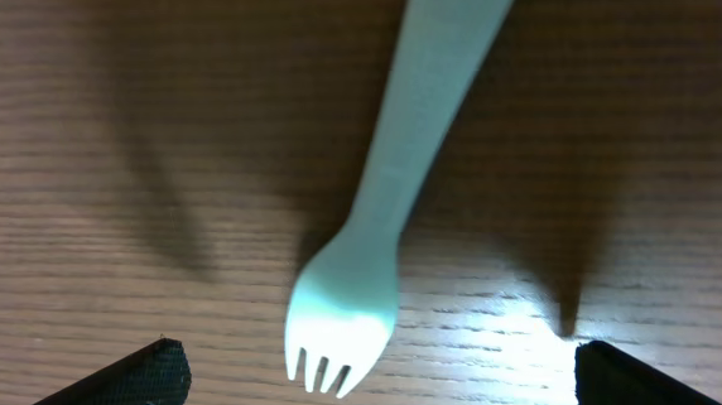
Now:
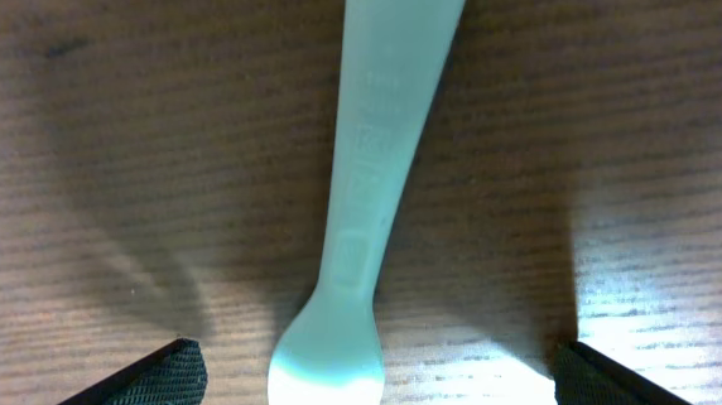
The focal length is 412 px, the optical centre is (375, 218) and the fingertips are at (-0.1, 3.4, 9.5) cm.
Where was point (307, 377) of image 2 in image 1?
[324, 310]
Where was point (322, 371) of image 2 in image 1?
[340, 305]
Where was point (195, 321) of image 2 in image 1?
[225, 244]
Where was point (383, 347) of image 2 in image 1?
[401, 290]
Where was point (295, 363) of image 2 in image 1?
[315, 296]
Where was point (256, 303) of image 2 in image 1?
[286, 233]
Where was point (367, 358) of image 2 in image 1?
[385, 298]
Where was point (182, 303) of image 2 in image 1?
[214, 226]
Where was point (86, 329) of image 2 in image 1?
[121, 241]
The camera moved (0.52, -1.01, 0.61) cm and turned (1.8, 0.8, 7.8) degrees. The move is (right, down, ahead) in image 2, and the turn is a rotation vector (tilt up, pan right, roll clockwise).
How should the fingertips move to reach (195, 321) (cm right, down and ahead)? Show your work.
Match in image 1: (225, 244)
Lens distortion: small
With the camera's turn undone = (225, 244) rotated by (-1.8, -0.8, -7.8) degrees = (224, 278)
Shift in y = 278 - 321 = -43 px
Pixels from centre = 278 - 218 = 60 px
Depth = (focal length * move down - pixels from centre * move ahead) / shift = (412 * (-1.01) - 60 * 0.61) / (-43) = (-416.12 - 36.6) / (-43) = -452.72 / (-43) = 10.5 cm
Right of the camera = (x - centre x) * depth / focal length = (195 - 375) * 10.5 / 412 = -4.6 cm
Down from the camera = (y - centre y) * depth / focal length = (321 - 218) * 10.5 / 412 = 2.6 cm
Offset = (right, down, depth) - fingertips = (-4.6, 2.6, 10.5) - (-0.1, 3.4, 9.5) = (-4.5, -0.8, 1.0) cm
Between the fingers? maybe
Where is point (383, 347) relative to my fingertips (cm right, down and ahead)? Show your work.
Match in image 1: (401, 290)
Lens distortion: small
With the camera's turn undone = (401, 290) rotated by (-1.8, -0.8, -7.8) degrees = (406, 299)
Shift in y = 299 - 347 = -48 px
Pixels from centre = 299 - 218 = 81 px
Depth = (focal length * move down - pixels from centre * move ahead) / shift = (412 * (-1.01) - 81 * 0.61) / (-48) = (-416.12 - 49.41) / (-48) = -465.53 / (-48) = 9.7 cm
Right of the camera = (x - centre x) * depth / focal length = (383 - 375) * 9.7 / 412 = 0.2 cm
Down from the camera = (y - centre y) * depth / focal length = (347 - 218) * 9.7 / 412 = 3.0 cm
Offset = (right, down, depth) - fingertips = (0.2, 3.0, 9.7) - (-0.1, 3.4, 9.5) = (0.3, -0.4, 0.2) cm
Between the fingers? yes
